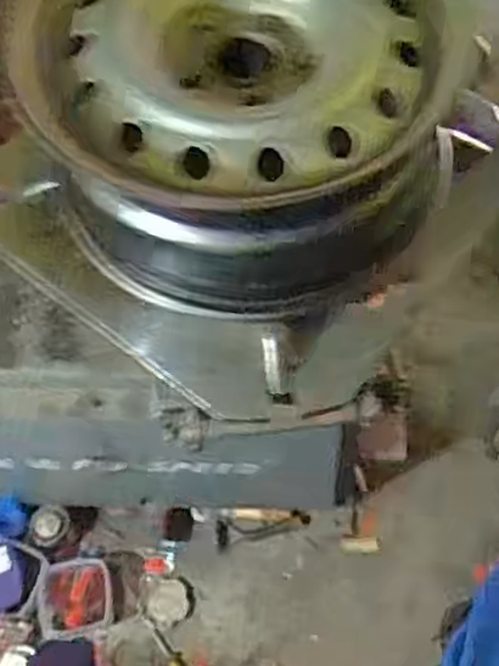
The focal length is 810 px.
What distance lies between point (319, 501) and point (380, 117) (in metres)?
0.784

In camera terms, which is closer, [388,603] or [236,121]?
[236,121]

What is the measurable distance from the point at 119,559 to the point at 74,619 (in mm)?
121

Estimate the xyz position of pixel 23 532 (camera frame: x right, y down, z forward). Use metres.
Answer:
(-0.391, 0.348, 1.436)

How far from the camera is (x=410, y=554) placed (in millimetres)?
1397

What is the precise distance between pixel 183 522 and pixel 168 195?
873 mm

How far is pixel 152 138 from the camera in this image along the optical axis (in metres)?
0.710

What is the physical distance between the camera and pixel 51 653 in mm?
1340

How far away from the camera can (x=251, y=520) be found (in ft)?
4.755

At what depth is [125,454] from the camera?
4.040ft

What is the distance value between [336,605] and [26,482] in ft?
1.857

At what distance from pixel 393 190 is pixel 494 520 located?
0.815 m

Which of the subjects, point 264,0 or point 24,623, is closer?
point 264,0

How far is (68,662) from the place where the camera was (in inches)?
52.75

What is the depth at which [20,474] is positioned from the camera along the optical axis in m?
1.316

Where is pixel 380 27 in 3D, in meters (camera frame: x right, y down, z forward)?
(0.125, -0.292, 0.780)

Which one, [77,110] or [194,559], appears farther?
[194,559]

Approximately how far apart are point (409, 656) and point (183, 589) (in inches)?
15.98

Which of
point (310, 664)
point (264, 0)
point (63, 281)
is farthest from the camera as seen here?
point (310, 664)

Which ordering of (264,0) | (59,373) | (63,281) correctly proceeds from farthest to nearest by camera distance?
(59,373)
(63,281)
(264,0)

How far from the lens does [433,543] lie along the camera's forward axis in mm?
1394

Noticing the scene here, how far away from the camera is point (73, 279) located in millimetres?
933

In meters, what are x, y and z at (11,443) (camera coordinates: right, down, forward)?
(-0.348, 0.163, 1.218)
